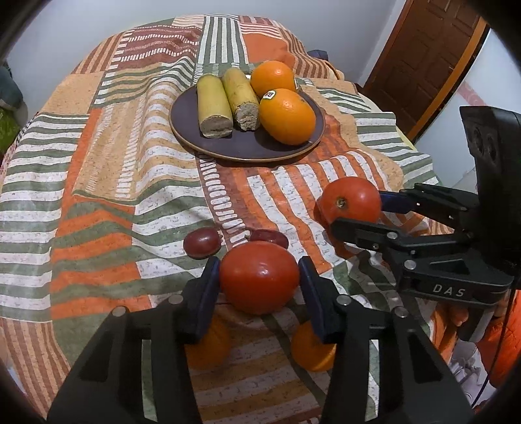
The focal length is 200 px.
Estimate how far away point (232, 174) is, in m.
0.18
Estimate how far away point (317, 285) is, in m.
0.09
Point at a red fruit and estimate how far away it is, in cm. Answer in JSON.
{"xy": [257, 273], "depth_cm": 9.9}
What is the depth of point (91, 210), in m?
0.12
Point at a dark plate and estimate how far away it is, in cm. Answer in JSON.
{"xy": [243, 146], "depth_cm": 19.7}
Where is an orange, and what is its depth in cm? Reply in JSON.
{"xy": [286, 115], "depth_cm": 17.4}
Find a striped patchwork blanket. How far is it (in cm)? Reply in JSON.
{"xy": [102, 198], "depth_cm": 14.4}
